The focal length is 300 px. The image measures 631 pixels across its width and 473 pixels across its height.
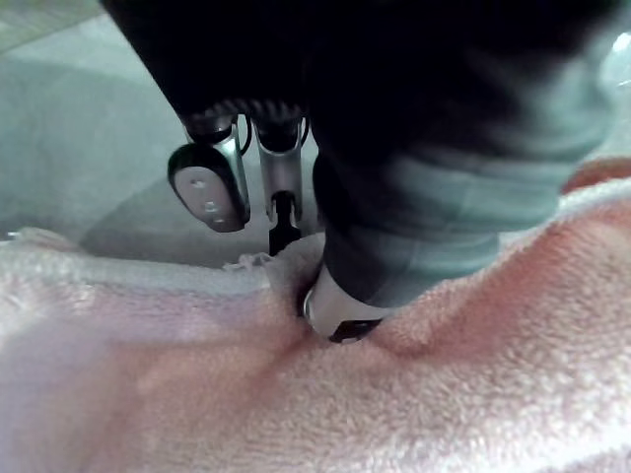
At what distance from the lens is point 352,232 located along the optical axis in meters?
0.070

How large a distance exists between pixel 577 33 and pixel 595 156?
9.6cm

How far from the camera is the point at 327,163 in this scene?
0.228 feet

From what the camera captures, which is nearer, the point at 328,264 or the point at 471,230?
the point at 471,230

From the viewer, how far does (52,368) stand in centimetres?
12.6

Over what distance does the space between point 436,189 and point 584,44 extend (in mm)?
27

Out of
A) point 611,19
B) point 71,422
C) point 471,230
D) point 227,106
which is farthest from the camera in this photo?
point 71,422

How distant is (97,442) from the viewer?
114mm

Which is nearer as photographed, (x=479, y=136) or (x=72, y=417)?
(x=479, y=136)

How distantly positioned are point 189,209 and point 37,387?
0.099m

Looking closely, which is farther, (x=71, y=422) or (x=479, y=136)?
(x=71, y=422)

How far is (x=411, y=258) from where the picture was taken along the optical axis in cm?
6.8

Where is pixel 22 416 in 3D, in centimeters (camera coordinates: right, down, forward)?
(-12.3, 6.7, 11.9)

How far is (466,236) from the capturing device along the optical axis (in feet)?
0.215

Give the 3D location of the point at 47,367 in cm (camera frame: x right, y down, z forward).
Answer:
(-11.7, 4.9, 12.6)

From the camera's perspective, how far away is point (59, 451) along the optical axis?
115mm

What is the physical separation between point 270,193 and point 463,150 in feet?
0.355

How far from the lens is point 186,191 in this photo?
11.2cm

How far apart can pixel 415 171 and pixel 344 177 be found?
0.61 inches

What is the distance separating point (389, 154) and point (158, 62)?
0.199 ft

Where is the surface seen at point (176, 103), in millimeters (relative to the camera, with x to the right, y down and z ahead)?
(-43, -42, 85)

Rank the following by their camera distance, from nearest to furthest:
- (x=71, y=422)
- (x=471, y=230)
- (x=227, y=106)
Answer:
(x=471, y=230), (x=227, y=106), (x=71, y=422)

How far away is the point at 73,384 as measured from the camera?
125 millimetres
